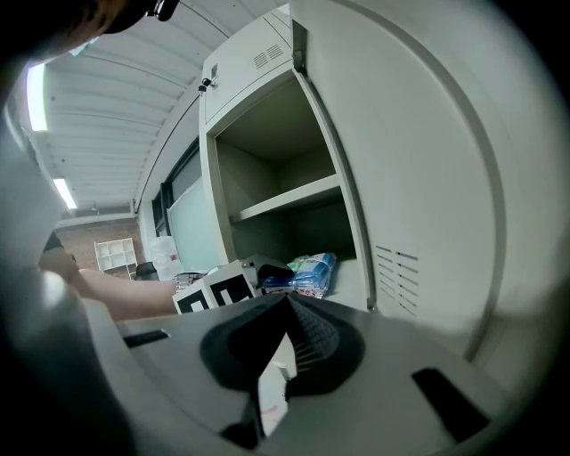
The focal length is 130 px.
the surface at (272,240) distance from lens:
45 cm
the surface at (352,129) distance from lens:
11 cm
the surface at (195,203) distance from lens:
160 cm
the surface at (309,148) distance from lens:
52 cm
the surface at (195,269) distance from lens:
184 cm
the surface at (402,202) distance from lens:
8 cm
